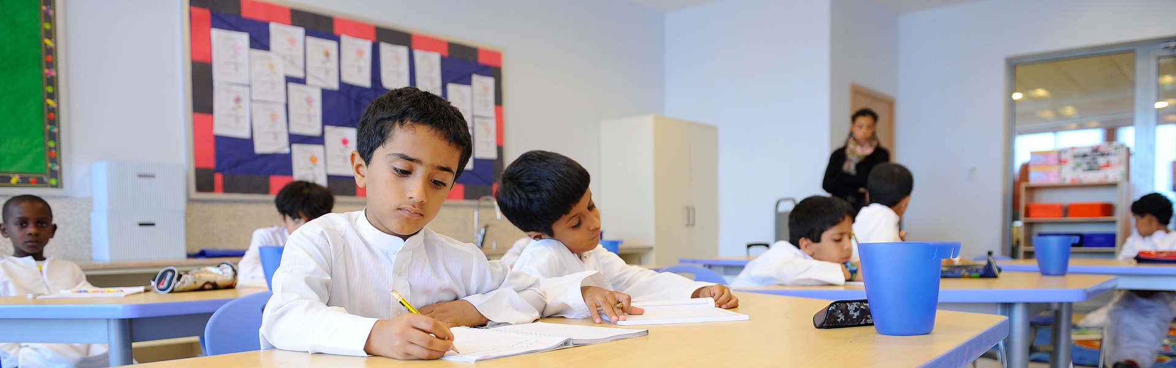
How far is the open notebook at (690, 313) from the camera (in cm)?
120.9
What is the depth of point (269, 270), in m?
1.97
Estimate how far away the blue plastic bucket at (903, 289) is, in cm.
99.9
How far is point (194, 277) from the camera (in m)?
2.17
